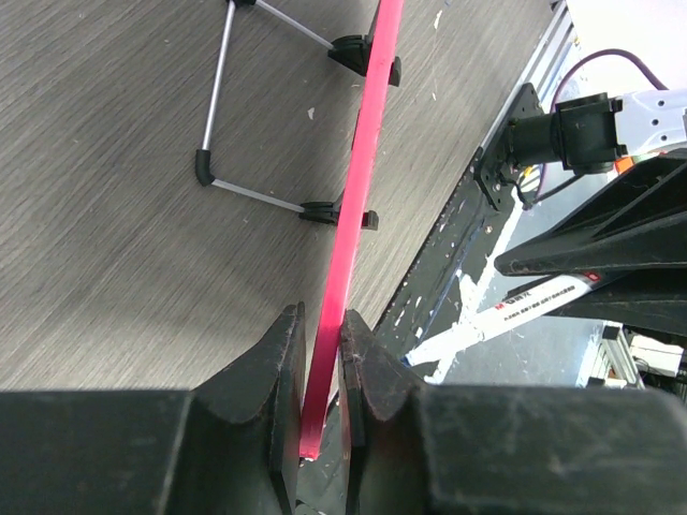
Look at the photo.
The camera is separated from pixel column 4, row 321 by 252mm.
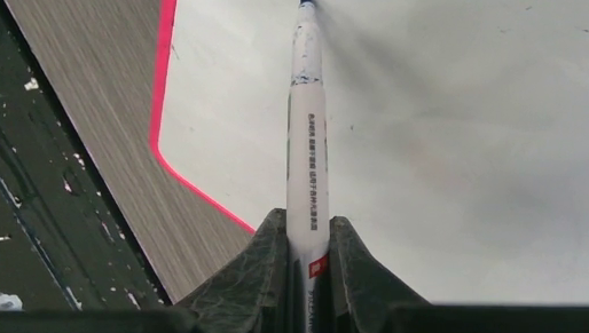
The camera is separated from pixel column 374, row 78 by 166mm.
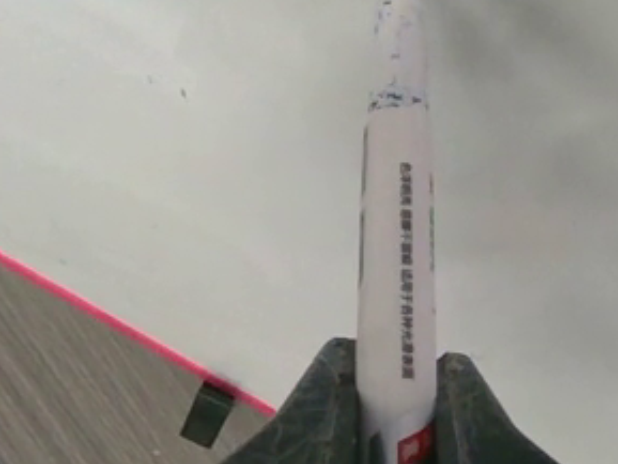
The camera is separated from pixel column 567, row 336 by 227mm.
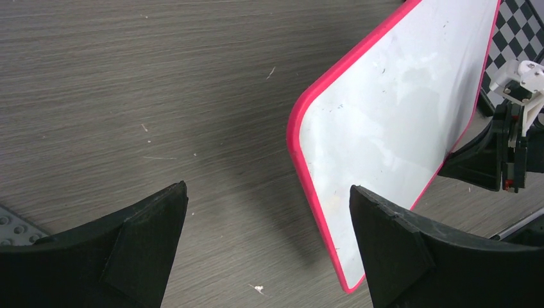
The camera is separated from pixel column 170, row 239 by 125mm.
